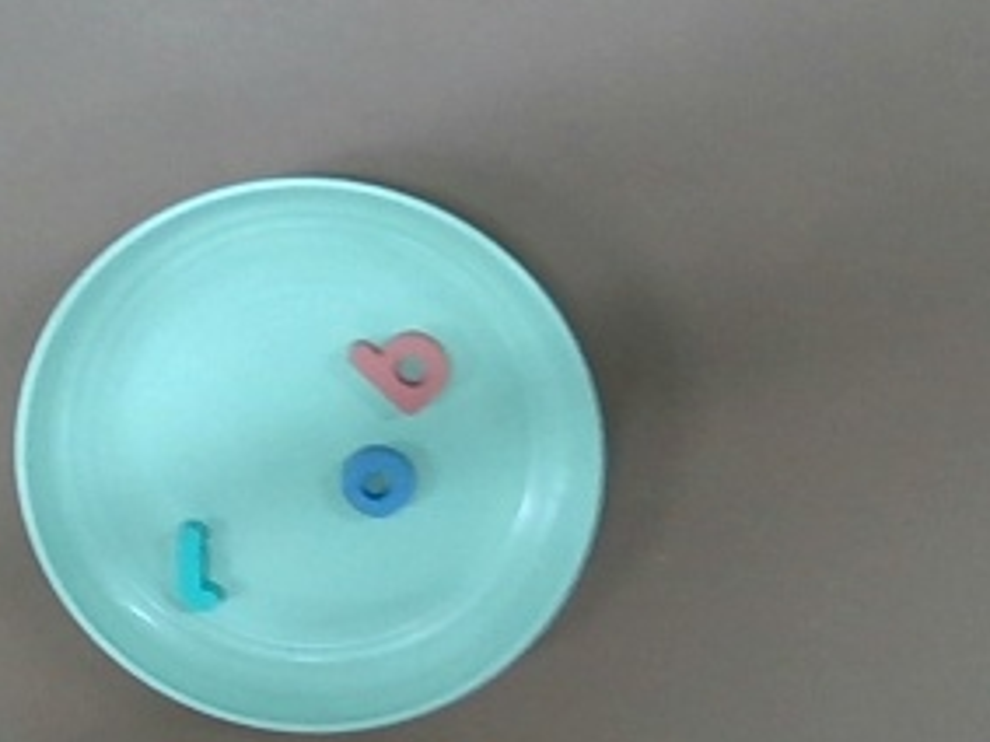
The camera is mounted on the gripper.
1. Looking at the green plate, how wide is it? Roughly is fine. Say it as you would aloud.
one hundred ninety-eight millimetres
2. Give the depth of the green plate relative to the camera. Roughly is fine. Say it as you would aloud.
four hundred seventy-three millimetres
